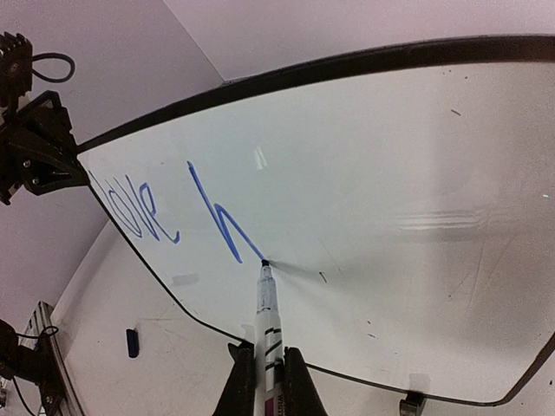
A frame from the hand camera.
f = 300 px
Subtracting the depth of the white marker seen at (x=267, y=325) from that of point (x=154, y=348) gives 22.7 centimetres.
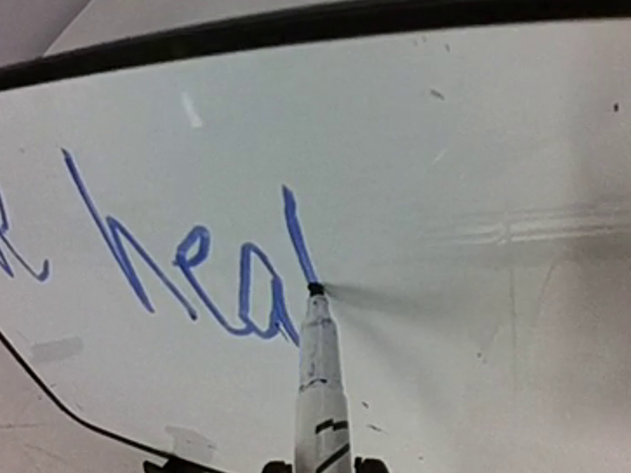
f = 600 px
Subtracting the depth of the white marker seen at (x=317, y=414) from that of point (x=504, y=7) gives -2.8 centimetres.
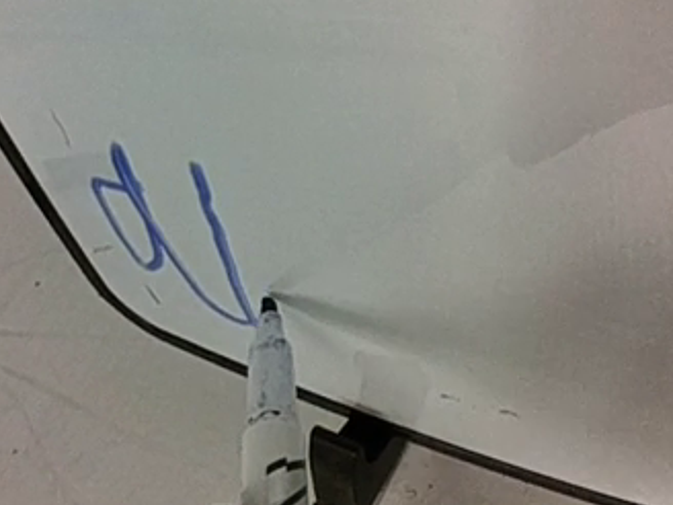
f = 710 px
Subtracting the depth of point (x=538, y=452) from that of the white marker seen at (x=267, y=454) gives -4.8 centimetres.
